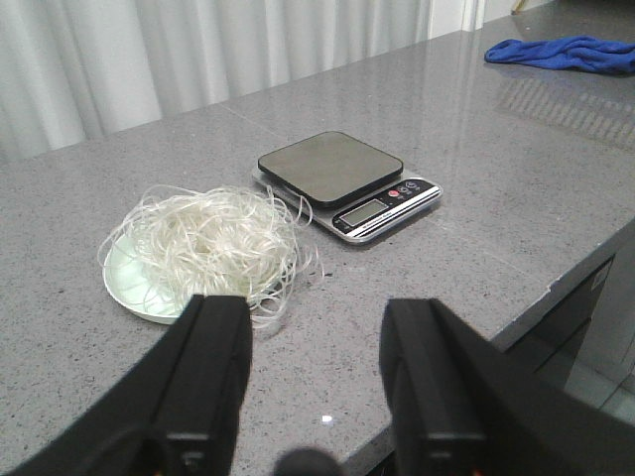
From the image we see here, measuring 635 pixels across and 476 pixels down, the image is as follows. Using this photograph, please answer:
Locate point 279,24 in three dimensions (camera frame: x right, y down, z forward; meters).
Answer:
(-0.071, -0.349, 0.891)

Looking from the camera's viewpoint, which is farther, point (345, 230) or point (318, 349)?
point (345, 230)

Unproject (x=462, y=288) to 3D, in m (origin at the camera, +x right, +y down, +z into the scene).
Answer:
(0.134, 0.067, 0.452)

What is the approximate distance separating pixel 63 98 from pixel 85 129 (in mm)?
63

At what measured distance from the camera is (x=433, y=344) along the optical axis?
9.7 cm

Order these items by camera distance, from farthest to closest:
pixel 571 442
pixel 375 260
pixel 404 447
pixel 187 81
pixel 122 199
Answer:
pixel 187 81 > pixel 122 199 > pixel 375 260 > pixel 404 447 > pixel 571 442

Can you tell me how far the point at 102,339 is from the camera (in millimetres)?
419

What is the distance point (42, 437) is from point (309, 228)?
302 millimetres

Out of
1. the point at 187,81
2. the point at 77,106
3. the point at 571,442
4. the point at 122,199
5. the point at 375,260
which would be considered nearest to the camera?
the point at 571,442

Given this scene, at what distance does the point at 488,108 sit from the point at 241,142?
0.405 m

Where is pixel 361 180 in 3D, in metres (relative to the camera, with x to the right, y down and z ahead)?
(0.049, -0.040, 0.553)

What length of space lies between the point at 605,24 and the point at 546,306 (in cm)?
106.2

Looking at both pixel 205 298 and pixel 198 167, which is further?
pixel 198 167

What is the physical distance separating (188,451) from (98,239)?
51.9 cm

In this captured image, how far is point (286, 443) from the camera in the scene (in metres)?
0.333

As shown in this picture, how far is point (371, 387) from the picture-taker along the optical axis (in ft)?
1.205

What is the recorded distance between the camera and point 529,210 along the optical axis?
551 millimetres

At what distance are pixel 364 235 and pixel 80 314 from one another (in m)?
0.275

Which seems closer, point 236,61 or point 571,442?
point 571,442

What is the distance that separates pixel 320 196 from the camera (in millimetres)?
527

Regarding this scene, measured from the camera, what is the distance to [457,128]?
743mm

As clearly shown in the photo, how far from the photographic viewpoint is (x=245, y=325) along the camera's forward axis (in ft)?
0.351

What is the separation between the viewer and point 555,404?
7.2 centimetres
